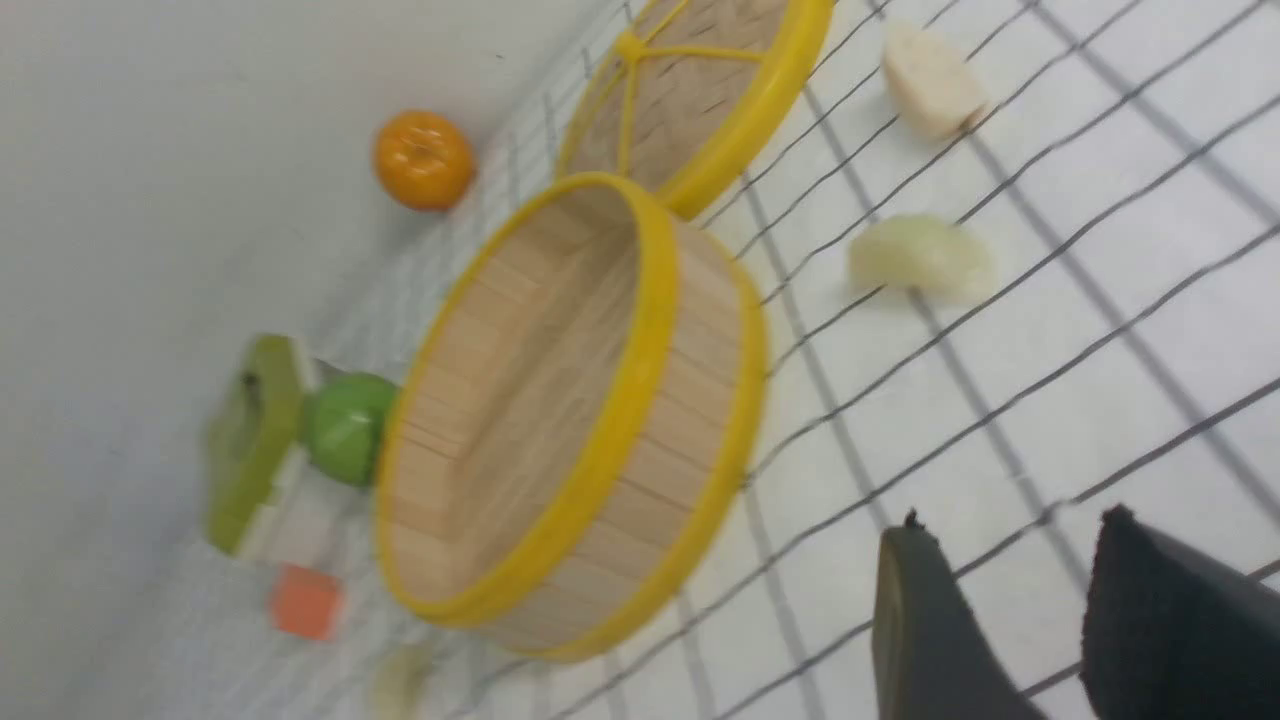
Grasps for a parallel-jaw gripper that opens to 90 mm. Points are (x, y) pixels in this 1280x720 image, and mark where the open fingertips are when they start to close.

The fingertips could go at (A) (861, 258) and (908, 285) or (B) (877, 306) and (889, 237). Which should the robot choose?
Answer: B

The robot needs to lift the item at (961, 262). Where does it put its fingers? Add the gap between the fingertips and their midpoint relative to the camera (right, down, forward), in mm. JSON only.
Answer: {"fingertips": [[891, 312], [940, 204]], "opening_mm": 45, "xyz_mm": [94, -44, 332]}

